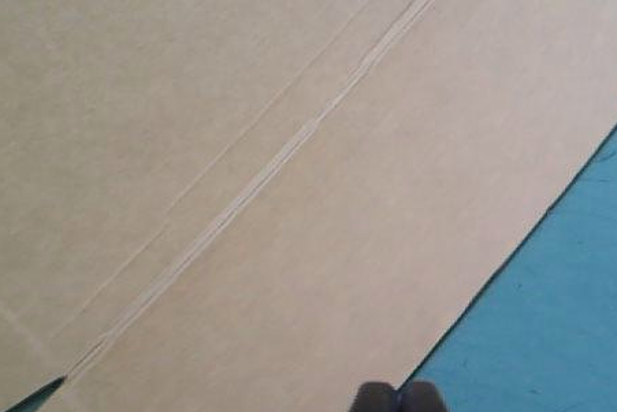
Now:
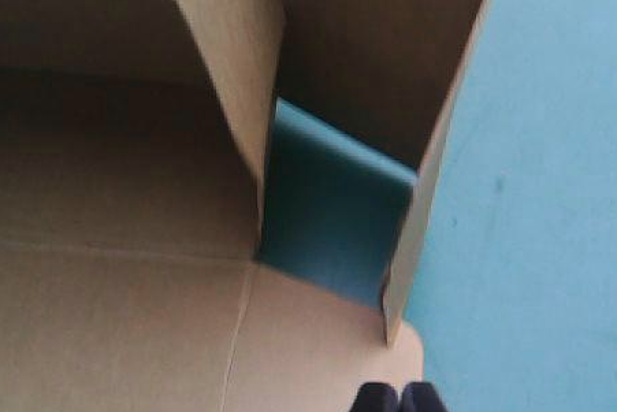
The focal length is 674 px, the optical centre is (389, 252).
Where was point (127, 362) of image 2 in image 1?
[224, 0]
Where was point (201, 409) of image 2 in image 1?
[306, 45]
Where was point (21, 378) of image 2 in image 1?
[115, 17]
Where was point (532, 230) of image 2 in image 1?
out of view
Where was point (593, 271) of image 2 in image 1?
out of view
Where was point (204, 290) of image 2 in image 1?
out of view
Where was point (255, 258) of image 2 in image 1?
out of view
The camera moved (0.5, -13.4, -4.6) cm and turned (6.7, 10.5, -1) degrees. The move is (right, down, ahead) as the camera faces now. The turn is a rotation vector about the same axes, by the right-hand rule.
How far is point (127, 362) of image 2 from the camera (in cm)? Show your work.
Match in image 1: (224, 0)
Lens distortion: small
Corrected for the turn = (224, 0) rotated by (-6.7, -10.5, 1) degrees = (98, 70)
Shift in y = 70 - 362 = -292 px
Pixels from centre = 70 - 252 = -182 px
Depth = (focal length * move down - pixels from centre * move ahead) / shift = (674 * (-13.4) - (-182) * (-4.6)) / (-292) = (-9031.6 - 837.2) / (-292) = -9868.8 / (-292) = 33.8 cm
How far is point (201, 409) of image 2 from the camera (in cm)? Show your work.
Match in image 1: (306, 45)
Lens distortion: small
Corrected for the turn = (306, 45) rotated by (-6.7, -10.5, 1) degrees = (184, 120)
Shift in y = 120 - 409 = -289 px
Pixels from centre = 120 - 252 = -132 px
Depth = (focal length * move down - pixels from centre * move ahead) / shift = (674 * (-13.4) - (-132) * (-4.6)) / (-289) = (-9031.6 - 607.2) / (-289) = -9638.8 / (-289) = 33.4 cm
